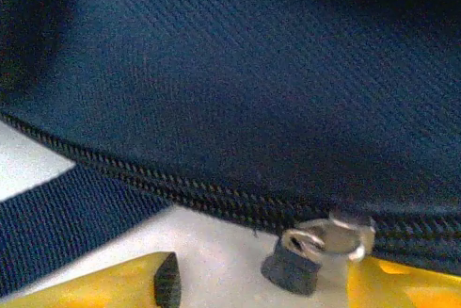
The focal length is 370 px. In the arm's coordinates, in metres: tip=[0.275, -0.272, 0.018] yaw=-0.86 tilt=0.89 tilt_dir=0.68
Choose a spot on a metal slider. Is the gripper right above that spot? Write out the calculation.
Metal slider: pixel (341, 236)
Where the gripper would land: (261, 270)
Error right in the image ≈ 0.016 m
Error up in the image ≈ 0.005 m
Image right, in the arm's axes = (cos(yaw), sin(yaw)) = (cos(-0.86), sin(-0.86)) = (0.652, -0.758)
Image up, in the arm's axes = (-sin(yaw), cos(yaw)) = (0.758, 0.652)
Move = error right × image right + error up × image up = 0.016 × (0.652, -0.758) + 0.005 × (0.758, 0.652) = (0.014, -0.009) m
New position = tip + move = (0.275, -0.272) + (0.014, -0.009) = (0.289, -0.281) m
Distance to move = √(0.014² + (-0.009)²) = 0.017 m
Lined up (within 0.02 m)? 0.017 < 0.02, so yes
